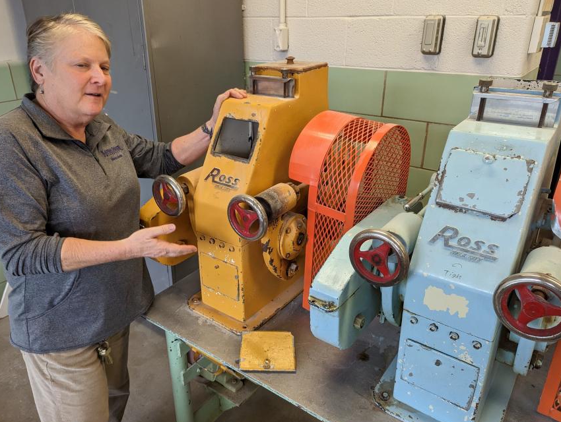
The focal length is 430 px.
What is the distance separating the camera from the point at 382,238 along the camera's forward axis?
2.84ft

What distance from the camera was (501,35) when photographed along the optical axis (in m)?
1.58

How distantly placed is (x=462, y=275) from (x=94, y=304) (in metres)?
1.01

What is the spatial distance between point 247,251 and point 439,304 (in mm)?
549

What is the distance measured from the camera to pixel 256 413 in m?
2.07

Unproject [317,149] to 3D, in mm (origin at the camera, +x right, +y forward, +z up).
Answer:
(100, 1170, 169)

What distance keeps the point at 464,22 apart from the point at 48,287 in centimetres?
170

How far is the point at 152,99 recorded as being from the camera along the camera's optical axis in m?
1.85

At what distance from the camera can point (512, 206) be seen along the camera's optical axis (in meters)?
0.84

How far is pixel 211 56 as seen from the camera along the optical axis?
6.79ft

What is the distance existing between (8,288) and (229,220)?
218 cm

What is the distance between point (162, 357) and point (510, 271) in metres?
2.04

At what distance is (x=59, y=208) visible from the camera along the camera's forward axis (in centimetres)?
113

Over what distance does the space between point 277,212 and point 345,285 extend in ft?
0.94

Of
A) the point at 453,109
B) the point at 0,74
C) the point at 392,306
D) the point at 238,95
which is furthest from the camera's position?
the point at 0,74

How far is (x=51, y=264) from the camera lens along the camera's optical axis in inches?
40.8

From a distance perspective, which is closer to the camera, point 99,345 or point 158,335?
point 99,345

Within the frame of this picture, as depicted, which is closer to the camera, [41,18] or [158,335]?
[41,18]

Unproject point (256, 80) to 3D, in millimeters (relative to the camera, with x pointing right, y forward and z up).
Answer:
(-74, 1294, 397)

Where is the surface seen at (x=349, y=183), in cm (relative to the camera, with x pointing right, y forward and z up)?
(19, 116, 7)

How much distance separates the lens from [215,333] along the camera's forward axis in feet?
4.30

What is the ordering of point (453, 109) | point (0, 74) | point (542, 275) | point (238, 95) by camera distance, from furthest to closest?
point (0, 74) → point (453, 109) → point (238, 95) → point (542, 275)

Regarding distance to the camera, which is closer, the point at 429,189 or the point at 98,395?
the point at 429,189
